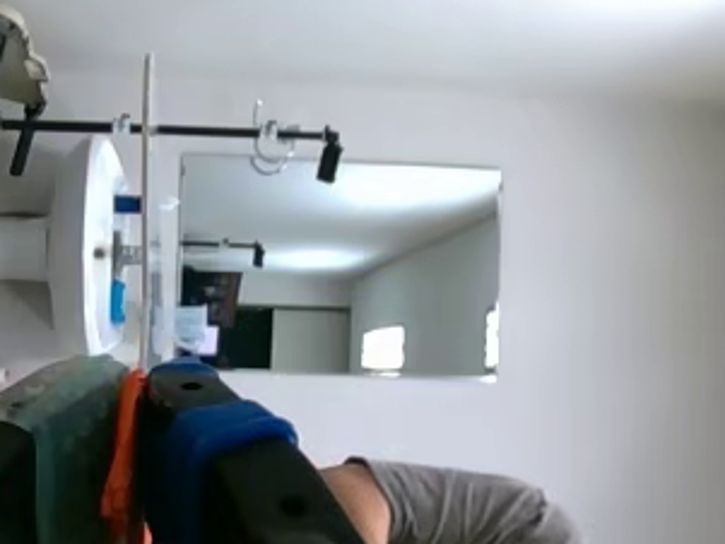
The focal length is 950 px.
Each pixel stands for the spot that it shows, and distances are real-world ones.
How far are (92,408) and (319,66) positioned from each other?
2.505 meters

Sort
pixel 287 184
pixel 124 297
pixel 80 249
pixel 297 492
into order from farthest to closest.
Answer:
pixel 287 184, pixel 124 297, pixel 80 249, pixel 297 492

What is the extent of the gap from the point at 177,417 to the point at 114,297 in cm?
245.0

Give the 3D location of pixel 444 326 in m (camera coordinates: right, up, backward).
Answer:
(0.242, -0.171, -2.956)

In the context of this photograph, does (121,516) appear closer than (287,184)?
Yes

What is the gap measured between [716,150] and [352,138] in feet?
3.310

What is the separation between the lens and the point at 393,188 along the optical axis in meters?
2.819

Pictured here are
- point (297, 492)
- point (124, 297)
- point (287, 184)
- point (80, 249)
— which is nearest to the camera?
point (297, 492)

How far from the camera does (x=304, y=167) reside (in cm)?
270.9

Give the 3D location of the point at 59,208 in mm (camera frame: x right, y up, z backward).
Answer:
(-742, 158, -2253)

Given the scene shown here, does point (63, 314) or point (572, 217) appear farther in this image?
point (572, 217)

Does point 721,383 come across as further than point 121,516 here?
Yes

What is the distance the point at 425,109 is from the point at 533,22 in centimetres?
48.0

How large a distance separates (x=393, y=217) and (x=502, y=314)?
0.516 metres

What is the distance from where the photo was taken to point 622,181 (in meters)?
2.761

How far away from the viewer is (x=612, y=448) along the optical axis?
105.68 inches

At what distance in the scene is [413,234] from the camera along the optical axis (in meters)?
3.095

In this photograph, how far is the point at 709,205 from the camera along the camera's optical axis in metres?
2.787

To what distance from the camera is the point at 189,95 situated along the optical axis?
263.0 centimetres

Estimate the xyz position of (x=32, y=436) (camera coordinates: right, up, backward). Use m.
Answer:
(-0.034, -0.017, -0.094)

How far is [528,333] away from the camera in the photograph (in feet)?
8.834

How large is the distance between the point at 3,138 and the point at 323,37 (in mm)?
882

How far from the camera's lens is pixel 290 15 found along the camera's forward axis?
226.4 centimetres
